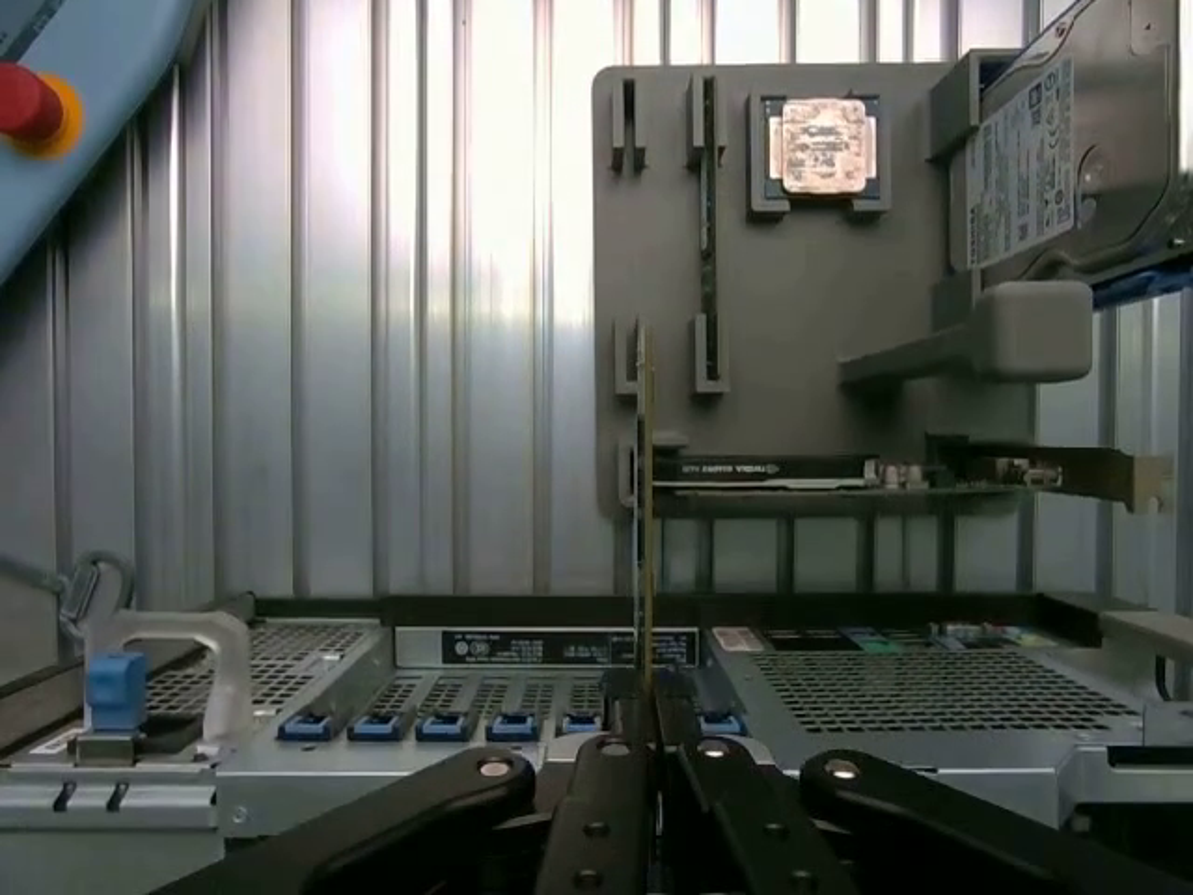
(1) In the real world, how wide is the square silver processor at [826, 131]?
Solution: Best guess: 41 mm.
